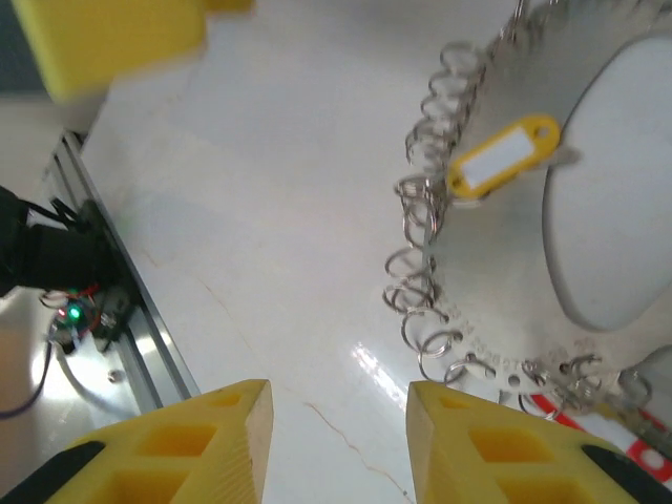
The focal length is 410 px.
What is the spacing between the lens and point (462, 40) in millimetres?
210

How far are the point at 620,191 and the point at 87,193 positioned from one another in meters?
0.538

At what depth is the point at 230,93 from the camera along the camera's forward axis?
0.343 meters

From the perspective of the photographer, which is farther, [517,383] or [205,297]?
[205,297]

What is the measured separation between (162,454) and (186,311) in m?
0.257

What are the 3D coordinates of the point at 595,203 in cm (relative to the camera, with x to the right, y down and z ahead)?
(10.0, -1.9, 15.6)

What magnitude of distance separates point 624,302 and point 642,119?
0.227 feet

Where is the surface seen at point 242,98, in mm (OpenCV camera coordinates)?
(-74, -123, 330)

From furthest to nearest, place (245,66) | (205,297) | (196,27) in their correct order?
(245,66), (205,297), (196,27)

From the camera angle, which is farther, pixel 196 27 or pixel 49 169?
pixel 49 169

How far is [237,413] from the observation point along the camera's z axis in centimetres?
7.4

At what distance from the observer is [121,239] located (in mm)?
414

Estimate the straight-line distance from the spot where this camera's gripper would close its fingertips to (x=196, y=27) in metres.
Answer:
0.094

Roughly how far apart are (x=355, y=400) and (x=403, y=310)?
0.168ft

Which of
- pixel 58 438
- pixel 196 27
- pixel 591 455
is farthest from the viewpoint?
pixel 58 438

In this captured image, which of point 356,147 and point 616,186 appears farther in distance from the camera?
point 356,147

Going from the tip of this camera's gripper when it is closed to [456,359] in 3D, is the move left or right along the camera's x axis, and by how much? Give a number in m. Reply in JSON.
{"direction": "right", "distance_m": 0.051}

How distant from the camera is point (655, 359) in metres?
0.135

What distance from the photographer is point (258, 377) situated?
249mm

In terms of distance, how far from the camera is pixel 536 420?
0.072 meters

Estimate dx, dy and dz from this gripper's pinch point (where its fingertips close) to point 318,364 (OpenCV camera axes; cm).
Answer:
(-1.0, 2.7, 12.9)

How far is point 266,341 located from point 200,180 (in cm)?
16.3

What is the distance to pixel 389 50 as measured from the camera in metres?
0.241

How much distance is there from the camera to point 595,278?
0.494ft

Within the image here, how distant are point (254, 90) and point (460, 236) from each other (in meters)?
0.216

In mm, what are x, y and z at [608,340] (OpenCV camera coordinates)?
(97, 31, 144)

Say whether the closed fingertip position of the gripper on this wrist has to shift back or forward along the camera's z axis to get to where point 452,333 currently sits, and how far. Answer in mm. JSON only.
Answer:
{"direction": "forward", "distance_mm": 86}
